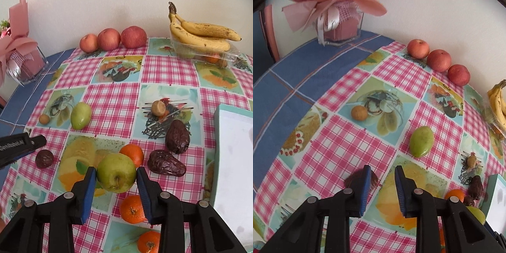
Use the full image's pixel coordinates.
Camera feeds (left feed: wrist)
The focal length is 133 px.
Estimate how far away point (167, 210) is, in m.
0.06
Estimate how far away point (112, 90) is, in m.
0.27
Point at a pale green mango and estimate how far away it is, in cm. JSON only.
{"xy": [81, 116], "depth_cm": 22.4}
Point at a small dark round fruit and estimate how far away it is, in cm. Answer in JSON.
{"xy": [44, 159], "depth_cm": 21.0}
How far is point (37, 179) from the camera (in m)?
0.23
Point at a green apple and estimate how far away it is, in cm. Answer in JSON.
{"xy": [117, 175], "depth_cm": 11.0}
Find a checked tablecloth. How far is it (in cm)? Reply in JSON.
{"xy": [172, 78], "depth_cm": 23.9}
